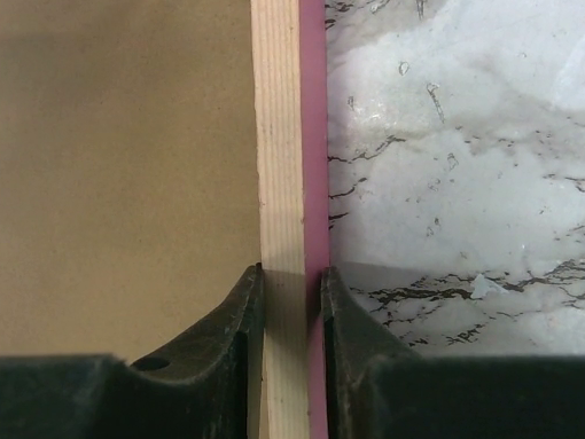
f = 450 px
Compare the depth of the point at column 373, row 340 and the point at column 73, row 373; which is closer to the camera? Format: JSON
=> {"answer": "point at column 73, row 373"}
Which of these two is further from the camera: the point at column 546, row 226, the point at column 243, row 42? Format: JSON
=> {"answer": "point at column 243, row 42"}
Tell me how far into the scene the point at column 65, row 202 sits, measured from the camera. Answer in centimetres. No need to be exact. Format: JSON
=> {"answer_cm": 19}
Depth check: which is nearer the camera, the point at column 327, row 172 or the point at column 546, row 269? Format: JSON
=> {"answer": "point at column 546, row 269"}
